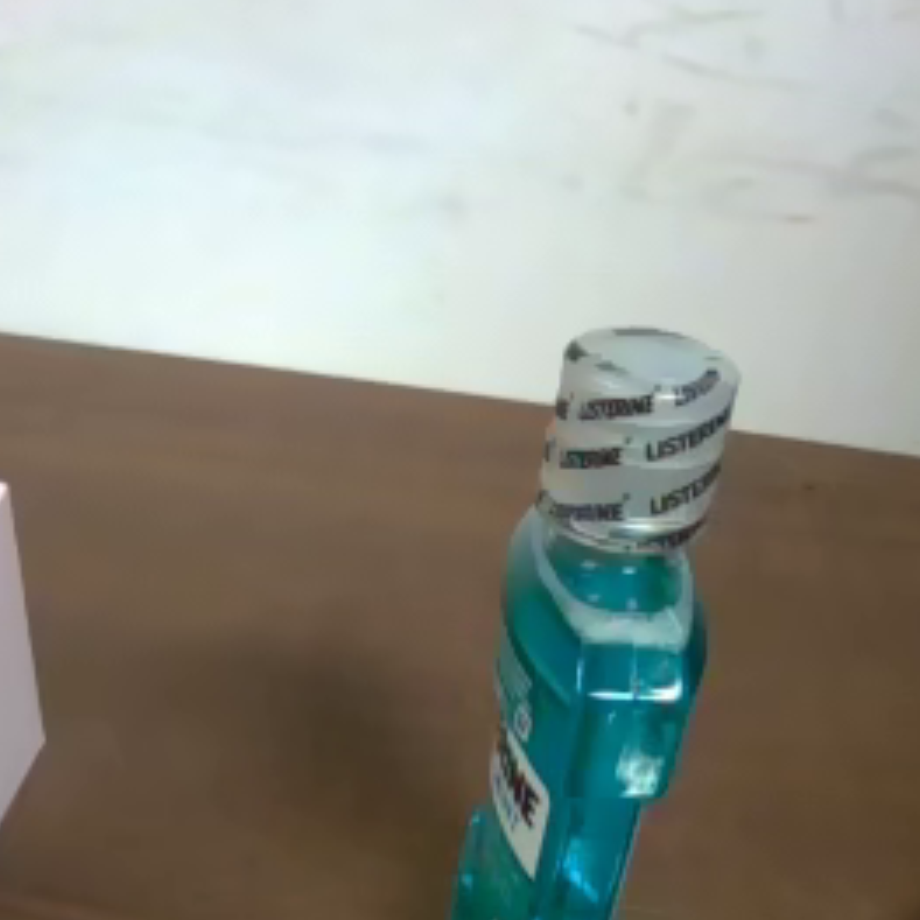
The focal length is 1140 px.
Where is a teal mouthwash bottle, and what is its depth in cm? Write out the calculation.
Pixel: (578, 743)
Endpoints: (498, 697), (689, 726)
Apparent size = √((689 − 498)² + (726 − 697)²) = 193 px
Actual size ≈ 3.7 cm
Distance from the camera = focal length × actual size / apparent size = 1140 × 3.7 / 193 = 21.9 cm
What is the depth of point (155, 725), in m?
0.38
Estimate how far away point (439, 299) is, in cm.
60.3
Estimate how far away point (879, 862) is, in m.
0.35
